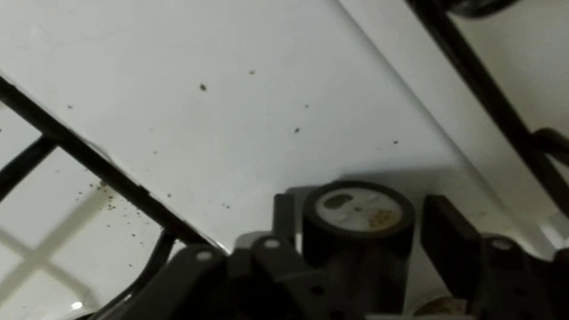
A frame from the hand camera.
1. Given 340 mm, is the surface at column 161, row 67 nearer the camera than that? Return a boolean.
True
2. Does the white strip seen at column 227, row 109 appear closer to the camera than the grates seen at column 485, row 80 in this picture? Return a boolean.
False
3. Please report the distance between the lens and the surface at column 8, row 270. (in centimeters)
About 21.8 cm.
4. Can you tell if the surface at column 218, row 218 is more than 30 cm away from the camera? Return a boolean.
False
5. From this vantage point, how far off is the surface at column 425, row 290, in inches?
About 7.4 in.
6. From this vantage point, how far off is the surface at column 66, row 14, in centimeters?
About 14.2 cm.
